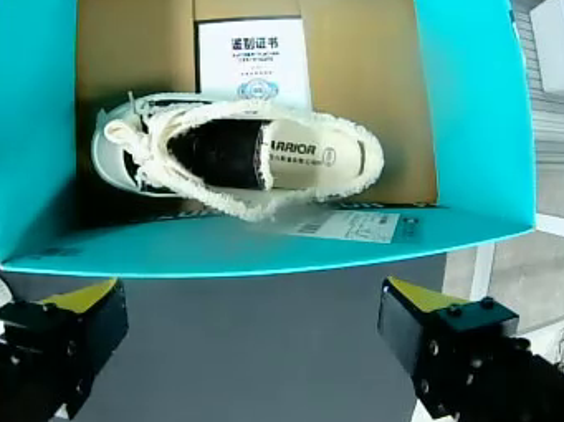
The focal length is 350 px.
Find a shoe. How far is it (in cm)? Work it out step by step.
Position in the image: (257, 158)
Edge pixels: (224, 211), (250, 100)
Apparent size = √((250 − 224)² + (211 − 100)²) = 114 px
Physical size ≈ 8.1 cm
Distance = focal length × physical size / apparent size = 350 × 8.1 / 114 = 24.9 cm
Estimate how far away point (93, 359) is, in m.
0.08
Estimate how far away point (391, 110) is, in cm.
34.2
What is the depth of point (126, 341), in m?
0.35
